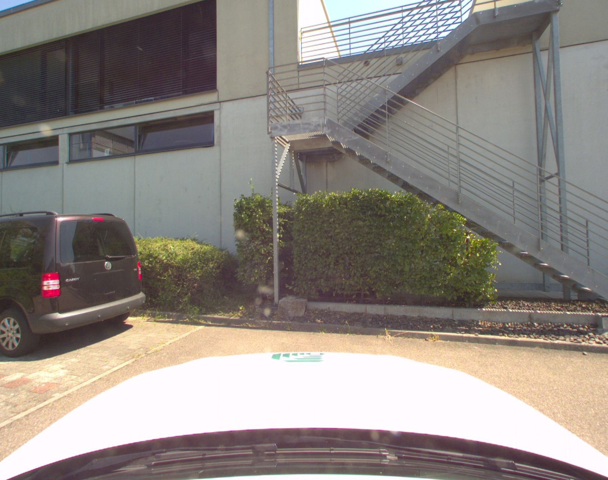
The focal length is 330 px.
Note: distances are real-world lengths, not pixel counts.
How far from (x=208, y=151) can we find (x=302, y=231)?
15.2 feet

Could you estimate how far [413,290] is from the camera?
5.25 meters

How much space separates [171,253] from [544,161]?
24.7 ft

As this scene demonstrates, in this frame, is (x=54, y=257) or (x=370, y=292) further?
(x=370, y=292)

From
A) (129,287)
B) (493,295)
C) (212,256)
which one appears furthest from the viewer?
(212,256)

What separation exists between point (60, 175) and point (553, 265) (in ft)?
42.1

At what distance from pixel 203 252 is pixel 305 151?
2.96 meters

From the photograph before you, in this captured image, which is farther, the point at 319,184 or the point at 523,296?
the point at 319,184

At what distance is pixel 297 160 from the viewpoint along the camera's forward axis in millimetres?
7926

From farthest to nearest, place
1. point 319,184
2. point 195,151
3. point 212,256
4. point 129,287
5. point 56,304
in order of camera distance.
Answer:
point 195,151 → point 319,184 → point 212,256 → point 129,287 → point 56,304

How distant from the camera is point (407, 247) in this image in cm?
520

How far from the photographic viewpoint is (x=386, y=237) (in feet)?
17.7

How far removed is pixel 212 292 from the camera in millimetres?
6225

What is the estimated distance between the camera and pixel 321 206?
5.57m

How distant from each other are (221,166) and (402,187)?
190 inches

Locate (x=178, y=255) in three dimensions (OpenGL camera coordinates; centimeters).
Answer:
(-241, -28, -626)

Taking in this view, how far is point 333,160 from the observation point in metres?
7.79

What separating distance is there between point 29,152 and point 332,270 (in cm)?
1236

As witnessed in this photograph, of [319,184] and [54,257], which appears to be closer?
[54,257]

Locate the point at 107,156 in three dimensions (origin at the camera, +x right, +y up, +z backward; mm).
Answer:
(-6010, 2511, -9774)

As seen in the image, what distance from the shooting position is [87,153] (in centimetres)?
1070

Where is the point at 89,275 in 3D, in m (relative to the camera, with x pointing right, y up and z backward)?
(-2.98, -0.48, -4.50)

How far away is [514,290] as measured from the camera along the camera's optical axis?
21.5ft
